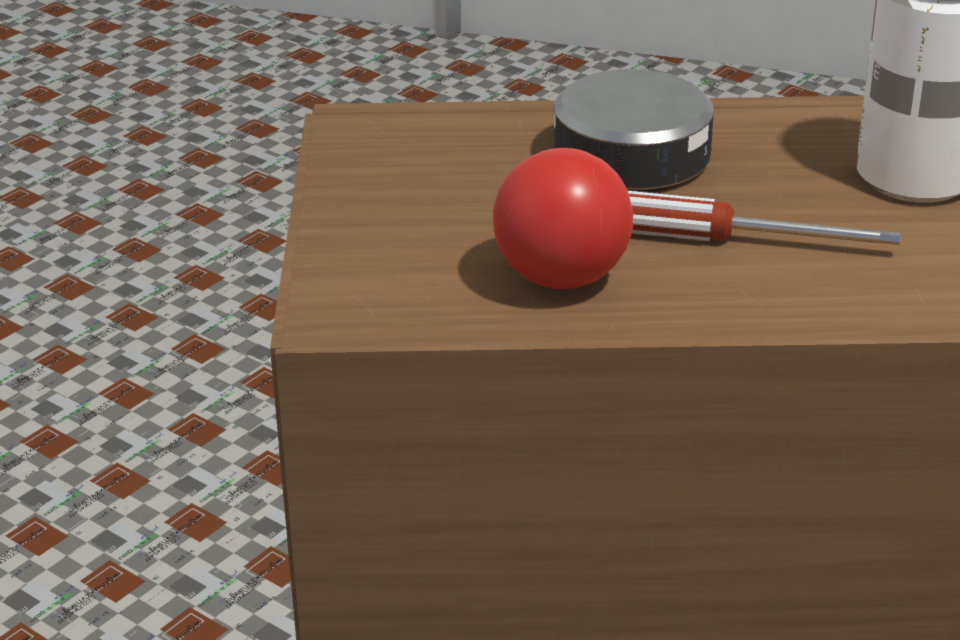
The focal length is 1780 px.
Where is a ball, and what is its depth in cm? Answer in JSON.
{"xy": [562, 218], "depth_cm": 81.2}
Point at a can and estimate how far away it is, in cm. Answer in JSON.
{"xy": [638, 126], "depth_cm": 92.2}
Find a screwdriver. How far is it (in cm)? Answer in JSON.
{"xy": [722, 221], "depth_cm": 87.9}
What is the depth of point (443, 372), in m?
0.819
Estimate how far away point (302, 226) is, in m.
0.909
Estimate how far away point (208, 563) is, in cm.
285.4
